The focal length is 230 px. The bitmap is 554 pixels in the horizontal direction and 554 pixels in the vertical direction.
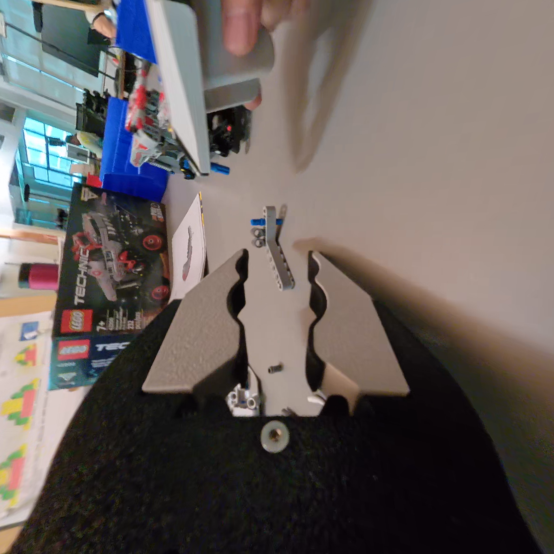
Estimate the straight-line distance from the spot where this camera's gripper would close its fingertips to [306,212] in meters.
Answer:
0.04

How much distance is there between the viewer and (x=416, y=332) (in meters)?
0.10

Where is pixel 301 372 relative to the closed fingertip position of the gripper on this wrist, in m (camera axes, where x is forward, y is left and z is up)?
(0.003, -0.016, -0.078)

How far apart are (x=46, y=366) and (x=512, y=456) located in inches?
21.06

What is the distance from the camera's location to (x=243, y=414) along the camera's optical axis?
18.1cm

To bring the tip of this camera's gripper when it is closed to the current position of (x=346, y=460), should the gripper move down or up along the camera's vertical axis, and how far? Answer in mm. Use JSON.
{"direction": "down", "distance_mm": 51}

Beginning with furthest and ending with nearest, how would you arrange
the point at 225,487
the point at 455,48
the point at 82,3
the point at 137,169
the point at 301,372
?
1. the point at 82,3
2. the point at 137,169
3. the point at 301,372
4. the point at 455,48
5. the point at 225,487

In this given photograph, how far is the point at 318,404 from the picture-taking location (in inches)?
5.58

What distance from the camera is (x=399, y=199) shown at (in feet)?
0.38

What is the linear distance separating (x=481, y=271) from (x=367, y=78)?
0.12 meters

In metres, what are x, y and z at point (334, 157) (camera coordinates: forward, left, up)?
(0.147, -0.036, 0.075)

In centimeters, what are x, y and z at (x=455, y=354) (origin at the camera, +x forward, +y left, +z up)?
(9.3, -7.1, -3.1)

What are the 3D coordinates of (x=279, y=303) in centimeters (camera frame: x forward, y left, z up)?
(17.8, -0.2, -2.0)

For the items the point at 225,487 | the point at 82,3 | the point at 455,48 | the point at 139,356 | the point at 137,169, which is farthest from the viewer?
the point at 82,3

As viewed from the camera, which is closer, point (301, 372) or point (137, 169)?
point (301, 372)

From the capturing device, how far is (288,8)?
134 mm

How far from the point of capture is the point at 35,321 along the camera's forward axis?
38.9cm

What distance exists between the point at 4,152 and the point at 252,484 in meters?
7.96

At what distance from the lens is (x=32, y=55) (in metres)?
4.31

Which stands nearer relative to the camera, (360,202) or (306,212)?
(360,202)

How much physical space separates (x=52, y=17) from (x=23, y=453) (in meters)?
5.51

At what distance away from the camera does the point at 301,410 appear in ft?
0.50

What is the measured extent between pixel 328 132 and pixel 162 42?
3.87 inches

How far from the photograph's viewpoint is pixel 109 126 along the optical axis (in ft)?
1.74

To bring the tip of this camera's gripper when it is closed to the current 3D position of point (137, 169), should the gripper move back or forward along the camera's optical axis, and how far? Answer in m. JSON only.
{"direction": "forward", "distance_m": 0.474}

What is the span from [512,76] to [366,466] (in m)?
0.14

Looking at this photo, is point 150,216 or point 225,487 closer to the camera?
point 225,487
